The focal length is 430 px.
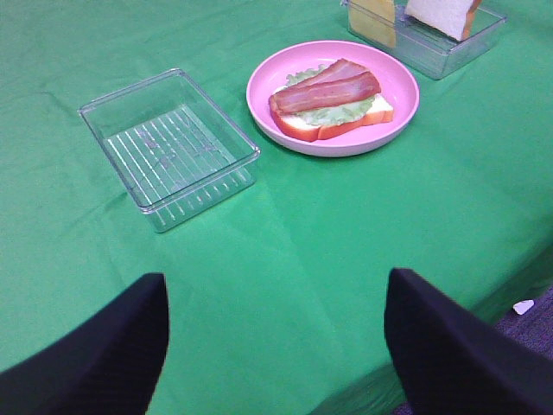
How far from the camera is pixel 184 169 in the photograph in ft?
1.611

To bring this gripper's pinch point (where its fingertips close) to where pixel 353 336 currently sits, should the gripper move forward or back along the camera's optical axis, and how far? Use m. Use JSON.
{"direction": "forward", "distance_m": 0.239}

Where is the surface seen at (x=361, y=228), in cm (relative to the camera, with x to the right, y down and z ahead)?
(8.7, 4.0, 42.9)

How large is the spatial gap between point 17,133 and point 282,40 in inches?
15.41

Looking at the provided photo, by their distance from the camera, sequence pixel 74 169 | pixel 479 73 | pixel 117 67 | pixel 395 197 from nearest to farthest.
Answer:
pixel 395 197 → pixel 74 169 → pixel 479 73 → pixel 117 67

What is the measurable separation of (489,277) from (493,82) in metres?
0.297

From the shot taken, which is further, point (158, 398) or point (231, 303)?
point (231, 303)

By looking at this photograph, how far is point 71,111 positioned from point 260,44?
0.289m

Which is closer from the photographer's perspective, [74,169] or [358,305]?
[358,305]

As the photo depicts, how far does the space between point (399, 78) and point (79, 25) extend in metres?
0.528

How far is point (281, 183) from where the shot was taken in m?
0.472

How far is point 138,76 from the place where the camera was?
614mm

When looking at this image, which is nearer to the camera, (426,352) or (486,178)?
(426,352)

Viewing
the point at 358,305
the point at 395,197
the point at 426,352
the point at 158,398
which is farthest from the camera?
the point at 395,197

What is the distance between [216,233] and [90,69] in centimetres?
36.4

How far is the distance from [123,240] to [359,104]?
1.009ft

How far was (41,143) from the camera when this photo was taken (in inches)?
20.86

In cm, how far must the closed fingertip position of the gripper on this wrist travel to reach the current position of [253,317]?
26.5

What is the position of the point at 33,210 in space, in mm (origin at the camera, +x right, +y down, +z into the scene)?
(-259, 23, 462)

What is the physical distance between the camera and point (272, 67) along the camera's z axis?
0.574m

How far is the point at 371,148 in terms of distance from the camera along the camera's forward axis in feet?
1.579

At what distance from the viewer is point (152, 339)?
106 mm

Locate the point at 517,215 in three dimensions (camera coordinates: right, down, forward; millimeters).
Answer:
(244, 27, 433)

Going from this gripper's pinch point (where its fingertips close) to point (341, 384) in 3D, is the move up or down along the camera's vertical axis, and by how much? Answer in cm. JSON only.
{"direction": "down", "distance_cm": 12.3}

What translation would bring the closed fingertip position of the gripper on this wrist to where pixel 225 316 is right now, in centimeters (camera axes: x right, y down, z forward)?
(-4.3, 8.0, 25.3)

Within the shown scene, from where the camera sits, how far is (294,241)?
0.422 meters

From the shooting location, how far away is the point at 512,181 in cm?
46.1
